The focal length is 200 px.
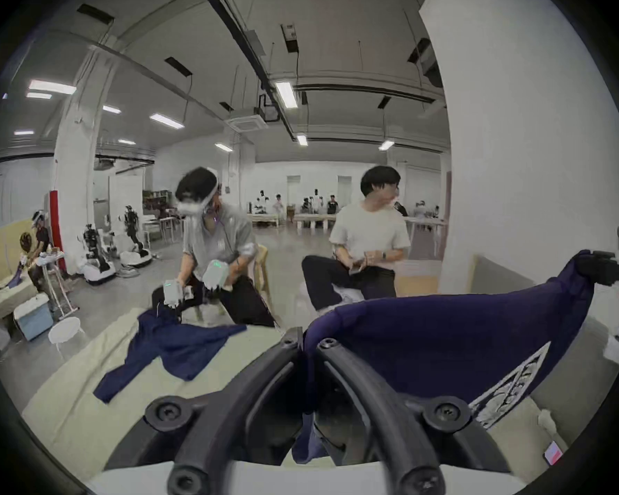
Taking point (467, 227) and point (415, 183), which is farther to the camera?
point (415, 183)

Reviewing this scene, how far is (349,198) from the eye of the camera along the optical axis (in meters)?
8.43

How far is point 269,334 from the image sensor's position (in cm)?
84.1

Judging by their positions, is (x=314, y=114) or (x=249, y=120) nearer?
(x=249, y=120)

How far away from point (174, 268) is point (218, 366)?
10.152ft

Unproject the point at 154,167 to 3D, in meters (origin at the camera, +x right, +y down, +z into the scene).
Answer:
(-8.415, -4.349, 7.976)

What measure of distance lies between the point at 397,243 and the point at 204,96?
26.963 ft

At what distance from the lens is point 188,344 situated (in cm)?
67.3

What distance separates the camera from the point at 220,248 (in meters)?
1.06

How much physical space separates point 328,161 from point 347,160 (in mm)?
847

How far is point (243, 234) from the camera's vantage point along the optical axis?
1.09m

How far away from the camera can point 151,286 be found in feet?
7.09

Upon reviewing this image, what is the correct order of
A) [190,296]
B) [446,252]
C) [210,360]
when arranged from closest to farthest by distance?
[210,360], [190,296], [446,252]

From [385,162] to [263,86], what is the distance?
6.50 metres

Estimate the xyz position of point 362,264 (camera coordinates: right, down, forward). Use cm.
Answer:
(31.6, 10.3, 115.8)

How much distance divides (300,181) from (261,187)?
5.711 feet

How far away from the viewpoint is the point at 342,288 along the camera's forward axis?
1306mm

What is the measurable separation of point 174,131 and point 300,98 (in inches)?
245.73

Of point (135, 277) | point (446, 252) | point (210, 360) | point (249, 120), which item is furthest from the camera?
point (249, 120)

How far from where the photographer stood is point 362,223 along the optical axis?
1.21 metres

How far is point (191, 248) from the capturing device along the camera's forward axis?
109.4 cm

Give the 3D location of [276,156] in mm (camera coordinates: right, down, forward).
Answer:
(-1463, -4055, 8081)

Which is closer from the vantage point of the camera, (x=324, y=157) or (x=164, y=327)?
(x=164, y=327)
